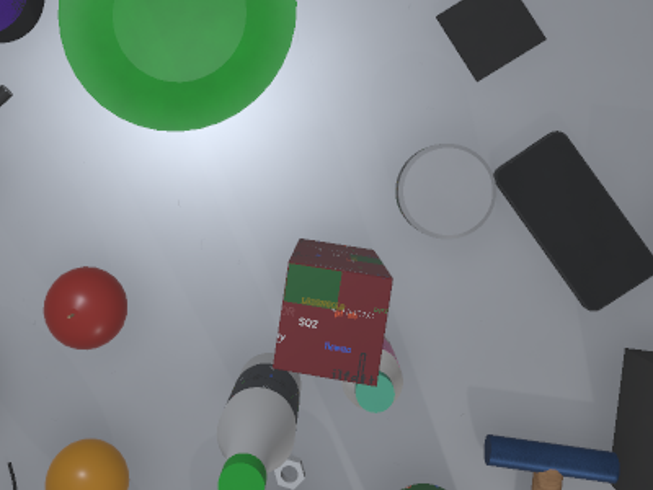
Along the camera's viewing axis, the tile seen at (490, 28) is 66.6 cm out.
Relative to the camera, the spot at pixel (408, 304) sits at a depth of 69.3 cm.
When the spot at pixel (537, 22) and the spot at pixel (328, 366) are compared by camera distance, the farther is the spot at pixel (537, 22).
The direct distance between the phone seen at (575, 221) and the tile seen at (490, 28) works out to 19.1 cm.
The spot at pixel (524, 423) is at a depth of 70.3 cm.
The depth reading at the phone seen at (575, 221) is 67.8 cm.
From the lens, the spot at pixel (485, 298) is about 69.2 cm away.
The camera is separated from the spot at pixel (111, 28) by 66.5 cm.
